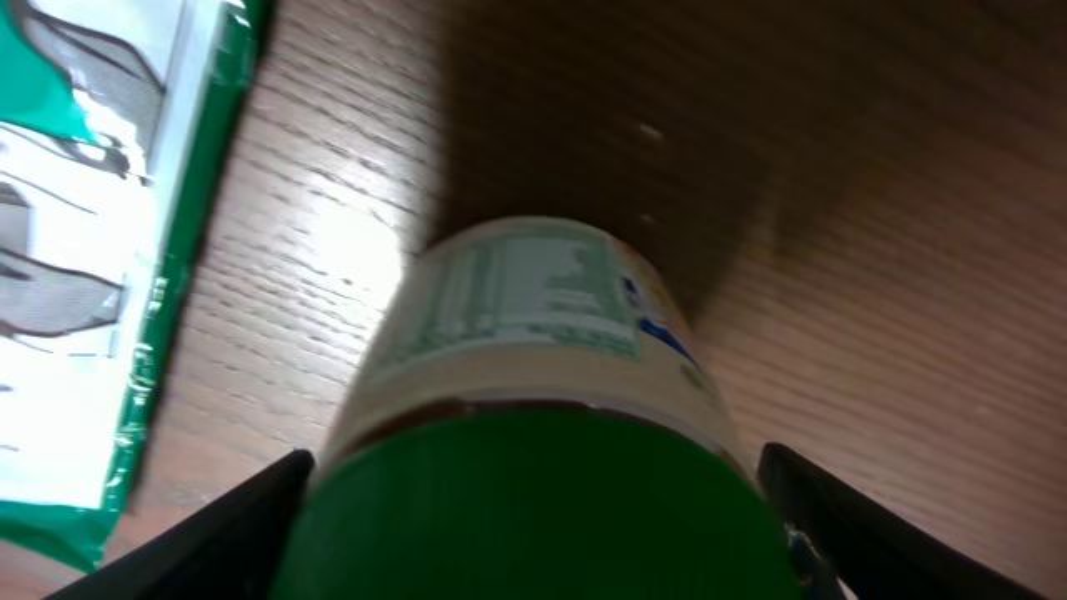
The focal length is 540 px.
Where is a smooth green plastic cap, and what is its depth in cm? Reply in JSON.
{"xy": [524, 502], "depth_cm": 5.3}
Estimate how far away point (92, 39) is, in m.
0.09
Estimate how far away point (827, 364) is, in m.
0.13
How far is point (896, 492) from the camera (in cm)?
15.5
